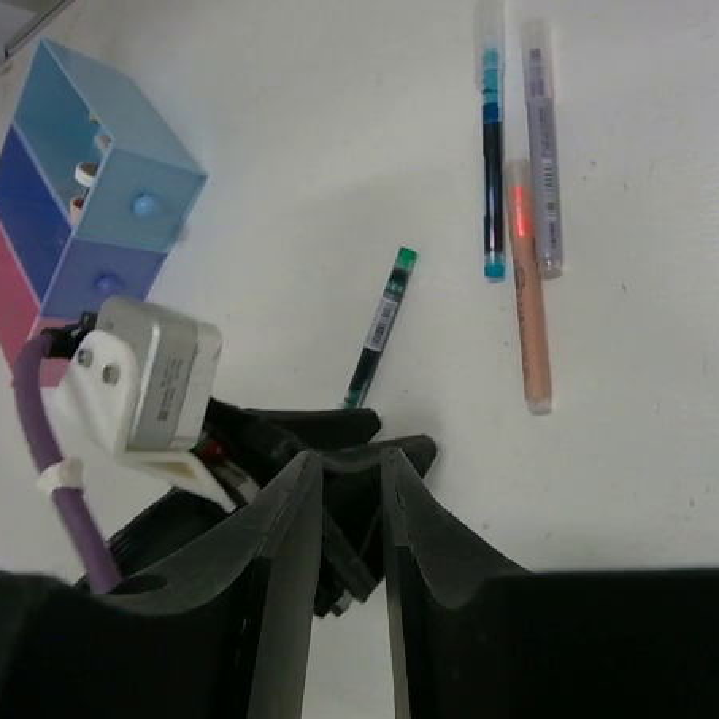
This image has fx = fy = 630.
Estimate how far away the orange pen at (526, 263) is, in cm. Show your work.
Physical span ≈ 11.9 cm
Opposite edges: (518, 161), (540, 412)
Apparent span = √((540 - 518)² + (412 - 161)²) = 252 px
Distance = focal length · physical span / apparent span = 630 · 11.9 / 252 = 29.8 cm
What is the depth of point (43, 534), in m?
0.63
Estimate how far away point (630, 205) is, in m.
0.27
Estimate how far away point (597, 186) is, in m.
0.28
